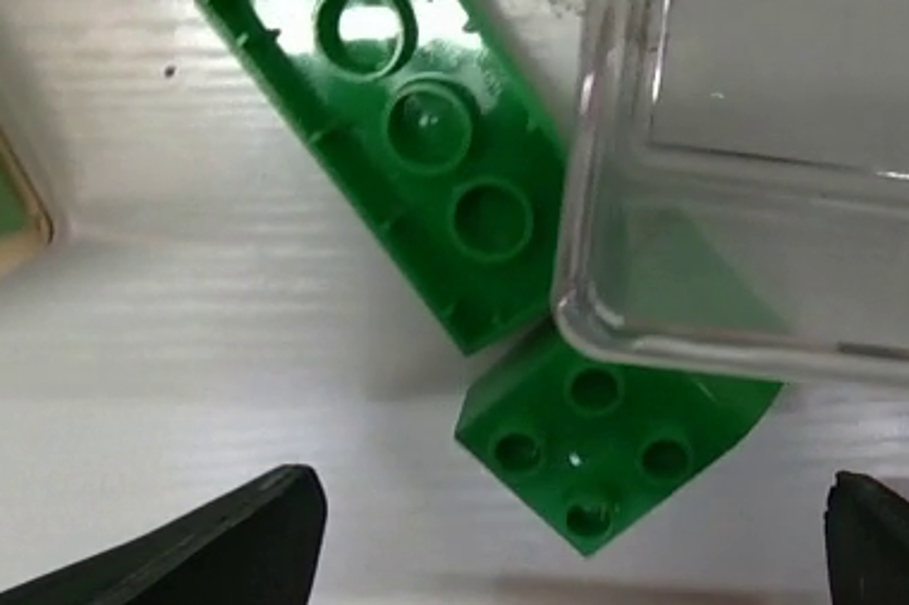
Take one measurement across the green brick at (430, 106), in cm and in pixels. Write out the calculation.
Actual span ≈ 3.1 cm
Opposite edges: (334, 180), (503, 51)
Apparent span = √((503 - 334)² + (180 - 51)²) = 213 px
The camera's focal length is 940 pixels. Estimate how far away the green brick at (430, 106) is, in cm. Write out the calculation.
Depth = focal length · actual span / apparent span = 940 · 3.1 / 213 = 13.7 cm
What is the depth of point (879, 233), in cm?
15.4
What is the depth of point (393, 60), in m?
0.132
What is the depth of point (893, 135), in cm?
14.7
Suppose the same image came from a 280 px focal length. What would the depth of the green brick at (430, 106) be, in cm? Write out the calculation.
Depth = focal length · actual span / apparent span = 280 · 3.1 / 213 = 4.1 cm
